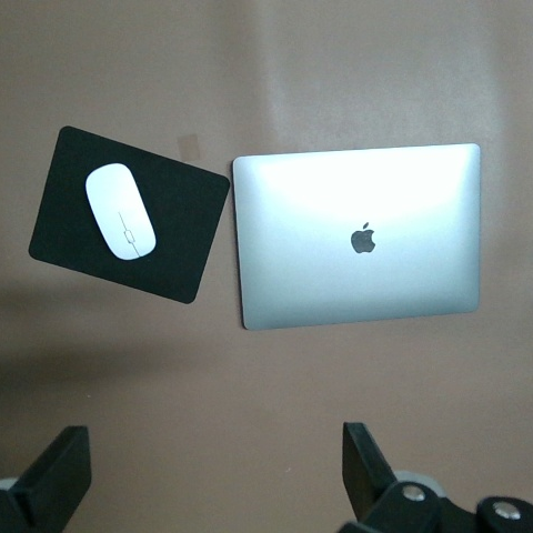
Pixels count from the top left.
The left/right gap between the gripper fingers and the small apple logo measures 15.1 centimetres right.
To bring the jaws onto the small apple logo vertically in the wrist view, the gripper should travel 6.9 centimetres up.
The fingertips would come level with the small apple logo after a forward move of 37.0 centimetres.
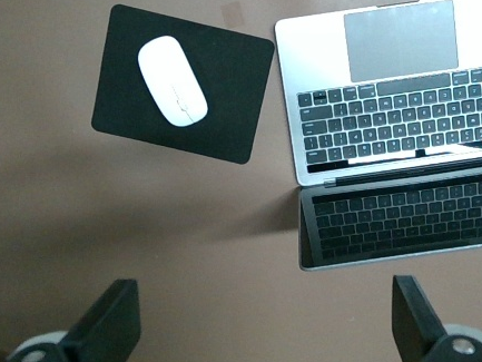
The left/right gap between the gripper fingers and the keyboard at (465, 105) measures 22.3 centimetres right.
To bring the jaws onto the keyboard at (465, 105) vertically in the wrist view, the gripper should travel 5.2 centimetres up.
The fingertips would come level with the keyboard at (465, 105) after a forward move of 38.1 centimetres.
